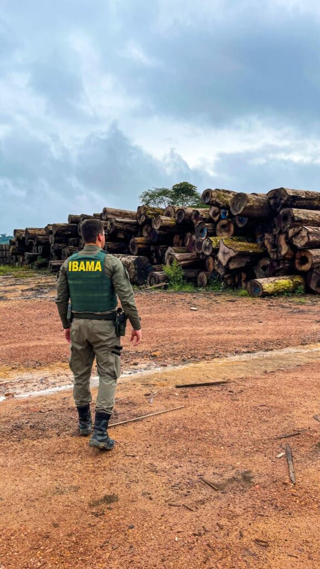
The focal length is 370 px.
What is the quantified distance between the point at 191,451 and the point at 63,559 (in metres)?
1.27

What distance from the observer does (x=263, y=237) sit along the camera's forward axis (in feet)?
39.9

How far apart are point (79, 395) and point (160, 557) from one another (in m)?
1.51

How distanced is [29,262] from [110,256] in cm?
2223

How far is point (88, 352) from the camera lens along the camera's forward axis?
322 cm

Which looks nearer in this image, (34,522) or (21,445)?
(34,522)

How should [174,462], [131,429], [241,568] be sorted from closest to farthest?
[241,568] → [174,462] → [131,429]

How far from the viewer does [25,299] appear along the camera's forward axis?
11039 millimetres

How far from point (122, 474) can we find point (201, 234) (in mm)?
11117

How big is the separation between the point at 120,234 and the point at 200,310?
27.4ft

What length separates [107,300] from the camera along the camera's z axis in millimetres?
3178

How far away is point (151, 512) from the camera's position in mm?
2309

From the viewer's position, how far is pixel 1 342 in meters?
6.38

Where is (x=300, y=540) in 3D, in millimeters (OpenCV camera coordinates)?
(783, 1431, 2078)

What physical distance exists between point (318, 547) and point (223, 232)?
11.4 meters

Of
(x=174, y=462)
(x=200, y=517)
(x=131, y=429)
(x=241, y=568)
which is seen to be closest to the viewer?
(x=241, y=568)

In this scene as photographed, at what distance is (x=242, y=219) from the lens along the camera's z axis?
12.2 metres

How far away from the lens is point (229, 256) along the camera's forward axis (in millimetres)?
11648

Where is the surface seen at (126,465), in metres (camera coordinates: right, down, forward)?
(-0.25, 1.36, 2.79)

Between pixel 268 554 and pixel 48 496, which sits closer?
pixel 268 554

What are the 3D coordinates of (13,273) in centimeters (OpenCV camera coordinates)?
(-812, -60, 2058)

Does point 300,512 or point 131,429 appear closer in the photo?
point 300,512

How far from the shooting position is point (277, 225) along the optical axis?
1146 cm
